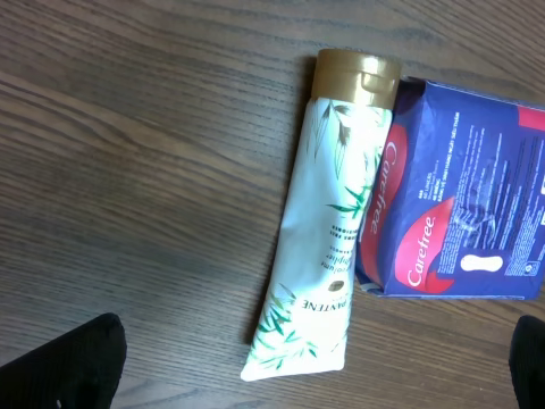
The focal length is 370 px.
Prompt: Lining up with the tube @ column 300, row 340 — what's the left/right and up/down move for the gripper, in m?
Response: Left by 0.007 meters; down by 0.105 meters

Prompt: Give the horizontal offset in the image from the fingertips to the packet @ column 459, row 236. Answer in m.
Response: Right by 0.084 meters

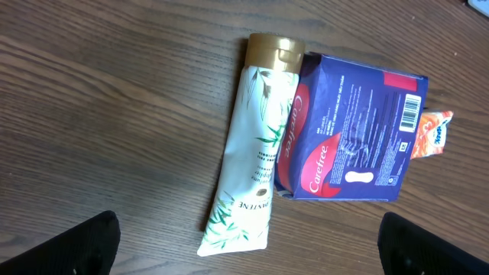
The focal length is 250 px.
Prompt: Lining up with the tube @ column 237, row 228 — what's the left/right and up/down move for the gripper, in m?
Response: Left by 0.007 meters; down by 0.105 meters

Prompt: Give the horizontal offset in the image from the fingertips to the packet @ column 344, row 157. Answer in m.
Response: Right by 0.084 meters

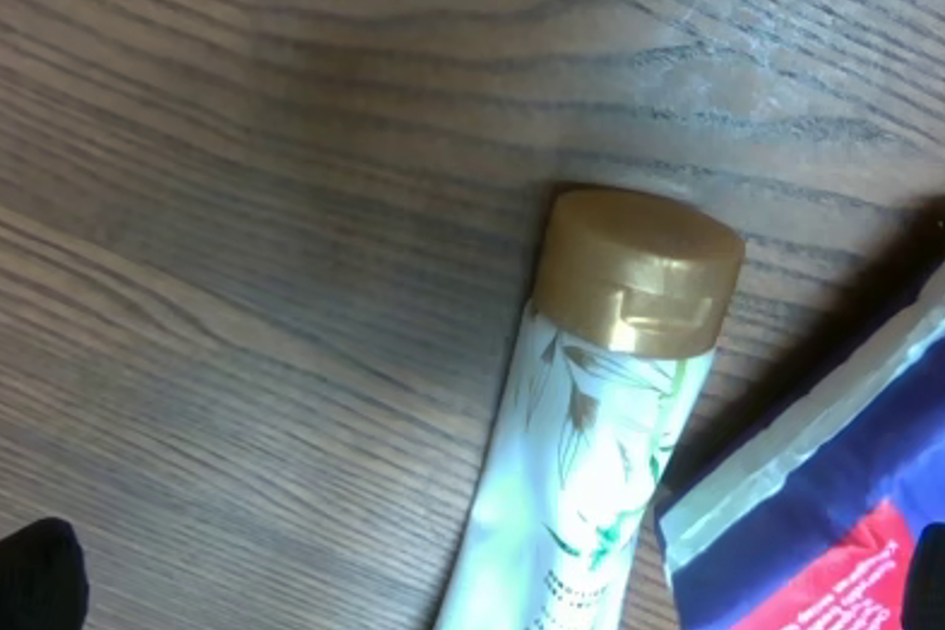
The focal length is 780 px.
Prompt: Lining up with the leaf-printed tube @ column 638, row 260 — what's the left/right and up/down move for the gripper, in m?
Response: Right by 0.035 meters; up by 0.003 meters

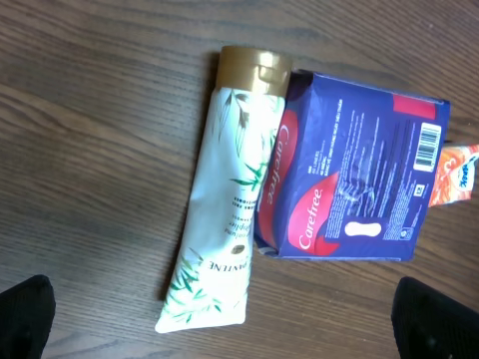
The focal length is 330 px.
Prompt: Lining up with the tube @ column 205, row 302 — what's the left/right and up/down move for the gripper, in m?
Response: Left by 0.010 meters; down by 0.112 meters

